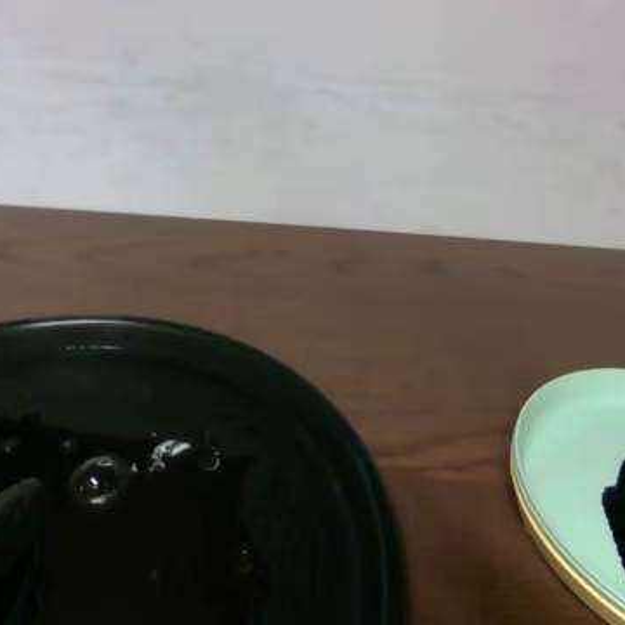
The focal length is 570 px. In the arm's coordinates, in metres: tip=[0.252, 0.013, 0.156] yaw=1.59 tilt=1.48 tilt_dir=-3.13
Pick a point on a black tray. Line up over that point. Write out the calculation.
Black tray: at (236, 519)
Spot straight below the gripper: below the picture
Gap right in the picture ≈ -0.032 m
Gap up in the picture ≈ 0.132 m
Picture right, in the arm's axes = (cos(yaw), sin(yaw)) = (cos(1.59), sin(1.59)) = (-0.019, 1.000)
Picture up, in the arm's axes = (-sin(yaw), cos(yaw)) = (-1.000, -0.019)
Move = gap right · picture right + gap up · picture up = -0.032 · (-0.019, 1.000) + 0.132 · (-1.000, -0.019) = (-0.131, -0.035) m
Target = tip + move = (0.252, 0.013) + (-0.131, -0.035) = (0.121, -0.022) m
Length of the move = √((-0.131)² + (-0.035)²) = 0.136 m
Lined up already (within 0.02 m)? 0.136 ≥ 0.02, so no
